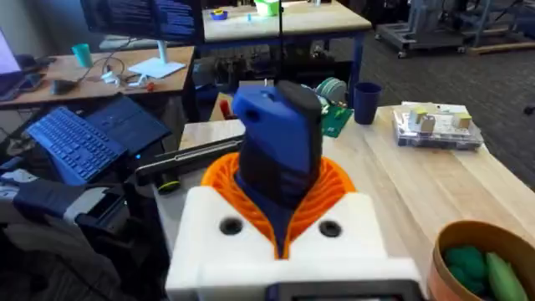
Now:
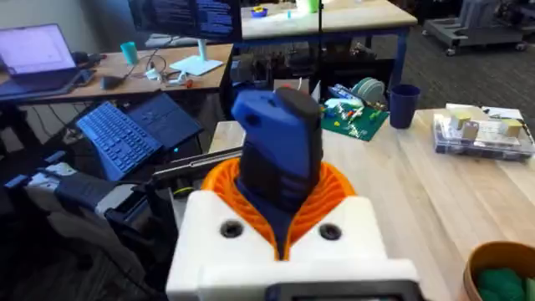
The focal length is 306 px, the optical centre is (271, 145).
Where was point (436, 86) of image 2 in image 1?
[390, 86]
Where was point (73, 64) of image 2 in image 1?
[17, 68]
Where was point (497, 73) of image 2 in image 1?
[443, 74]
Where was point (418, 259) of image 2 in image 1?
[390, 245]
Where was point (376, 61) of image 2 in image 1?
[336, 63]
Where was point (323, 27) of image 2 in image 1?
[284, 30]
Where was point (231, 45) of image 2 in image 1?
[193, 48]
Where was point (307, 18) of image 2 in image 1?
[267, 21]
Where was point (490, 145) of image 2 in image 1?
[445, 136]
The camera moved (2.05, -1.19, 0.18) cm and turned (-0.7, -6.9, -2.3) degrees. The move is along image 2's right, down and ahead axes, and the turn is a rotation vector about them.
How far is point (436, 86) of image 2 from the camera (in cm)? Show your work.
Match in image 1: (390, 86)
Lens distortion: small
With the camera's turn undone = (390, 86) rotated by (0.7, 6.9, 2.3) degrees = (438, 84)
Parallax in x = 438 - 436 = 2 px, too small to triangulate
Depth by eye ≈ 283.4 cm
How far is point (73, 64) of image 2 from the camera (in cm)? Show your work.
Match in image 1: (17, 68)
Lens distortion: small
With the camera's turn undone = (17, 68) rotated by (0.7, 6.9, 2.3) degrees = (76, 62)
Parallax in x = 76 - 73 = 3 px, too small to triangulate
Depth by eye ≈ 170.0 cm
